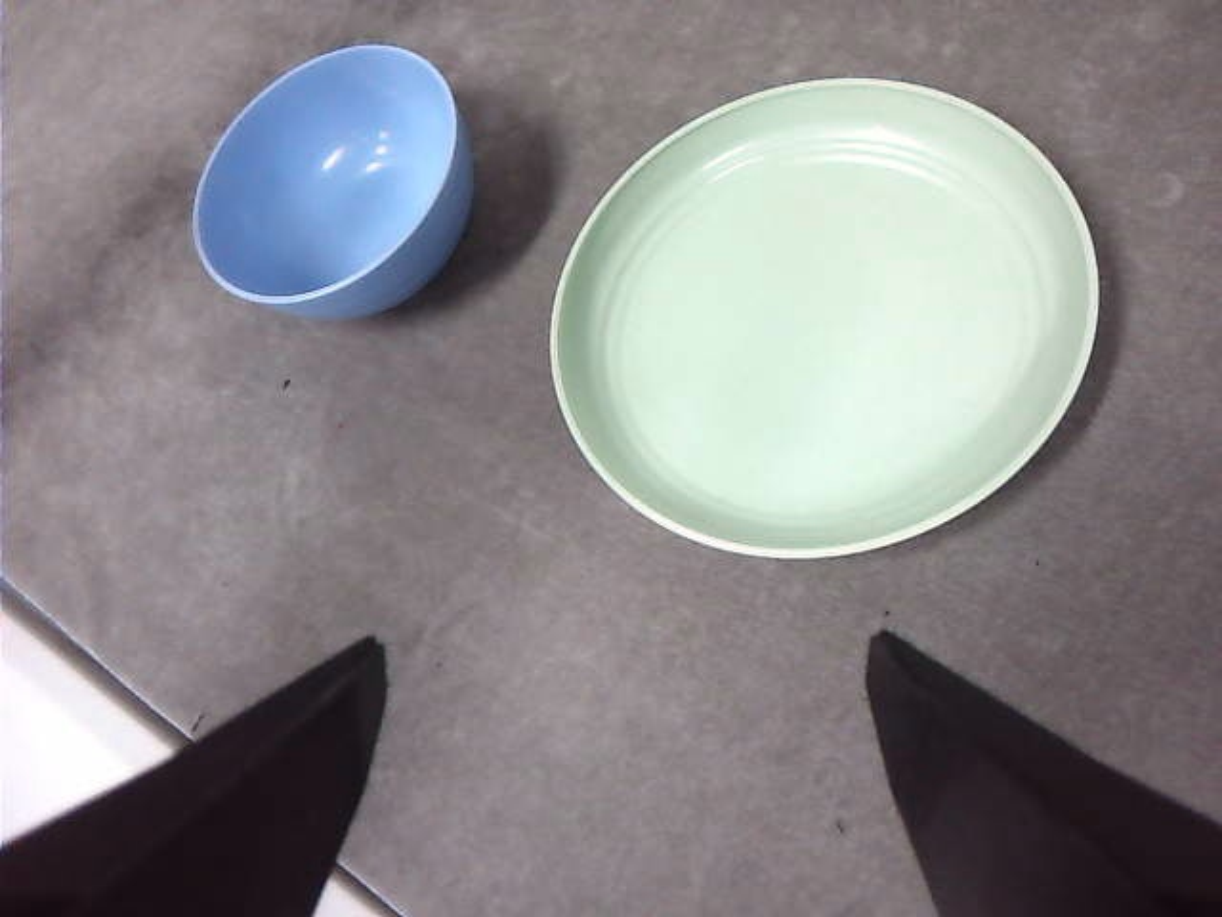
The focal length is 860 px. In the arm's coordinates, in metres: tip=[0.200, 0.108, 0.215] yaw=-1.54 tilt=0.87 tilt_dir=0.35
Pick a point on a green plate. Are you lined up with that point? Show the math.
Green plate: pixel (825, 314)
Going straight down, the gripper lands at: (824, 778)
Gap right in the picture ≈ 0.018 m
Gap up in the picture ≈ 0.172 m
Picture right, in the arm's axes = (cos(yaw), sin(yaw)) = (cos(-1.54), sin(-1.54)) = (0.031, -1.000)
Picture up, in the arm's axes = (-sin(yaw), cos(yaw)) = (1.000, 0.031)
Move = gap right · picture right + gap up · picture up = 0.018 · (0.031, -1.000) + 0.172 · (1.000, 0.031) = (0.173, -0.013) m
Goal = tip + move = (0.200, 0.108) + (0.173, -0.013) = (0.373, 0.095) m
Length of the move = √(0.173² + (-0.013)²) = 0.173 m
Lined up (within 0.02 m)? 0.173 ≥ 0.02, so no
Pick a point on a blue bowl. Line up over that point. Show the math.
Blue bowl: pixel (333, 199)
Going straight down, the gripper lands at: (824, 778)
Gap right in the picture ≈ -0.213 m
Gap up in the picture ≈ 0.275 m
Picture right, in the arm's axes = (cos(yaw), sin(yaw)) = (cos(-1.54), sin(-1.54)) = (0.031, -1.000)
Picture up, in the arm's axes = (-sin(yaw), cos(yaw)) = (1.000, 0.031)
Move = gap right · picture right + gap up · picture up = -0.213 · (0.031, -1.000) + 0.275 · (1.000, 0.031) = (0.268, 0.222) m
Goal = tip + move = (0.200, 0.108) + (0.268, 0.222) = (0.468, 0.330) m
Length of the move = √(0.268² + 0.222²) = 0.348 m
Lined up already (within 0.02 m)? 0.348 ≥ 0.02, so no
